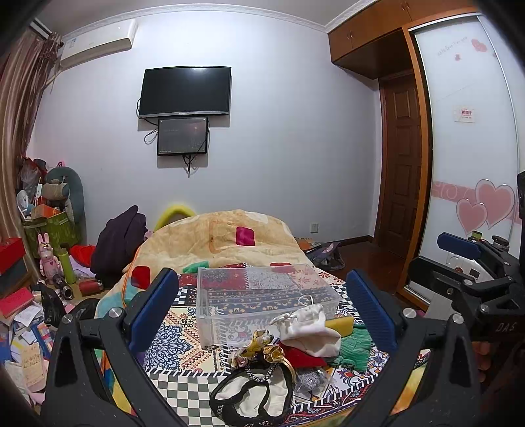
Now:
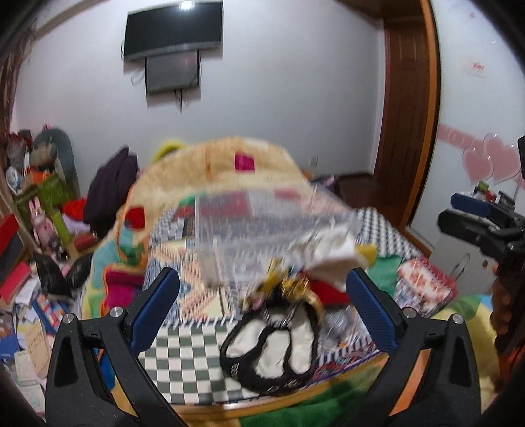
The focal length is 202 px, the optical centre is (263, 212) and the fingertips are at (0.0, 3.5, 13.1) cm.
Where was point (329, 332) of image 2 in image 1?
[299, 388]
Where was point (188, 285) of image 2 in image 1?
[188, 343]
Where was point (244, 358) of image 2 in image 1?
[228, 401]
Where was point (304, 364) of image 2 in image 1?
[278, 411]
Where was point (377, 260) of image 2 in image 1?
[354, 328]
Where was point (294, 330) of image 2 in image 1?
[273, 384]
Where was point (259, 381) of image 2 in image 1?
[238, 419]
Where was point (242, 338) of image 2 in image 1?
[228, 387]
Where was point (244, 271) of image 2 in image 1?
[236, 337]
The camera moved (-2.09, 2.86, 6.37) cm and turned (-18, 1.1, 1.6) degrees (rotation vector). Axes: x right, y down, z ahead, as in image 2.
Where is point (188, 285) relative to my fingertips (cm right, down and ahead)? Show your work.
Same point in image 1: (188, 343)
Lens distortion: too large to triangulate
Depth: about 26.3 cm
Right of the camera: about -10.7 cm
Down from the camera: about 10.5 cm
Offset = (right, down, depth) - fingertips = (-10.7, 10.5, 26.3) - (0.0, 3.5, 13.1) = (-10.7, 7.0, 13.2) cm
Between the fingers? no
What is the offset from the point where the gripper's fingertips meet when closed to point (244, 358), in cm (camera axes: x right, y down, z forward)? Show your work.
Same point in image 1: (228, 401)
Lens distortion: too large to triangulate
Depth: about 15.2 cm
Right of the camera: about -1.8 cm
Down from the camera: about 13.6 cm
Offset = (right, down, depth) - fingertips = (-1.8, 13.6, 15.2) - (0.0, 3.5, 13.1) = (-1.8, 10.1, 2.1) cm
Between the fingers? no
